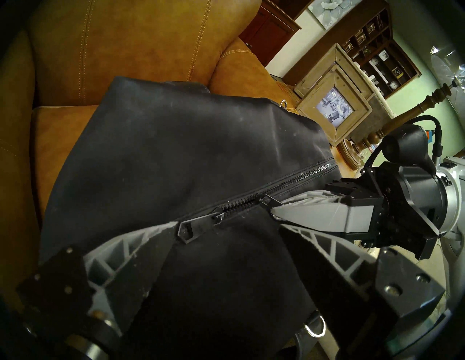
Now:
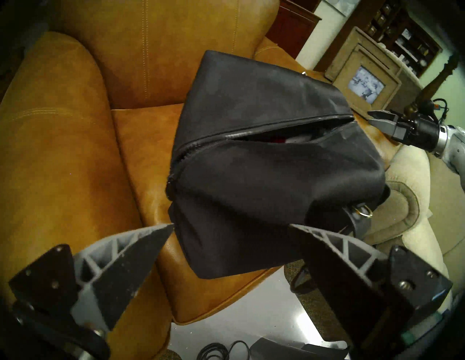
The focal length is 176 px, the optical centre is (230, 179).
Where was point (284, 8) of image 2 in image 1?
[265, 10]
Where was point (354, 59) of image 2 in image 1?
[328, 79]
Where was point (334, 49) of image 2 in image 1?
[306, 60]
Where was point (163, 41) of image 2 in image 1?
[108, 28]
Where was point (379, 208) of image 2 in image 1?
hidden
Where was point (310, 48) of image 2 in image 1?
[284, 56]
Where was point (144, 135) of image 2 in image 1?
[65, 149]
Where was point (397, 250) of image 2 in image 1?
on the gripper
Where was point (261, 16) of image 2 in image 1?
[236, 14]
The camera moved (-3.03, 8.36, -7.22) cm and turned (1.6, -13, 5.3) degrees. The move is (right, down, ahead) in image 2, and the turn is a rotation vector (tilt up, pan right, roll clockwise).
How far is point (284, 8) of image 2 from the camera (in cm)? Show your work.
In image 1: (265, 10)
Lens distortion: too large to triangulate
Depth ~ 118.6 cm
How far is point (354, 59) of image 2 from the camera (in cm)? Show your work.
In image 1: (328, 79)
Lens distortion: too large to triangulate
Depth ~ 64.6 cm
